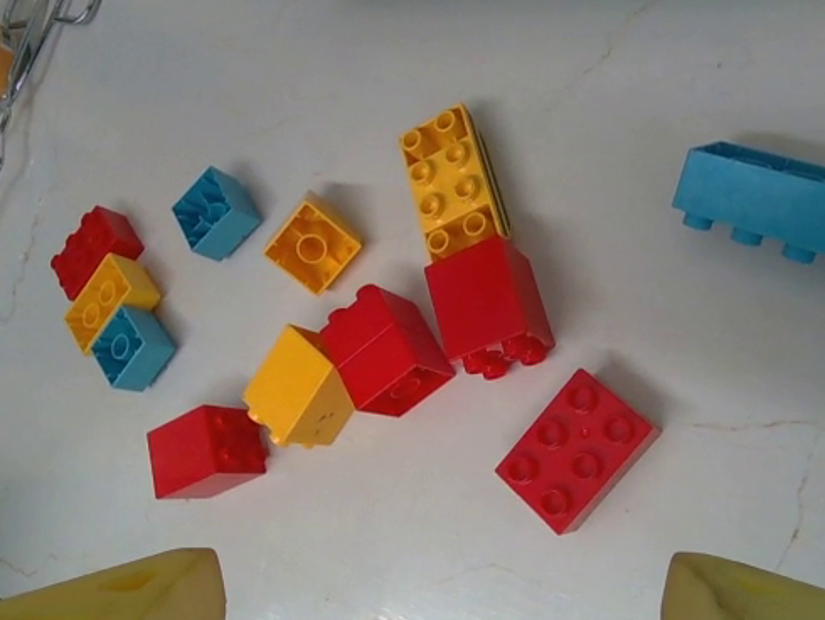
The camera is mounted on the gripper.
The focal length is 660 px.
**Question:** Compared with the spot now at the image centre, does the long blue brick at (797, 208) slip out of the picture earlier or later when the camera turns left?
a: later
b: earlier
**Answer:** b: earlier

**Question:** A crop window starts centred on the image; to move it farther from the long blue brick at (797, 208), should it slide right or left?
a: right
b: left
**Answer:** b: left

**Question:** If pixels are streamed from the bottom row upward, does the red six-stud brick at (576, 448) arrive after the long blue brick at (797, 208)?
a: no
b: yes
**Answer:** a: no

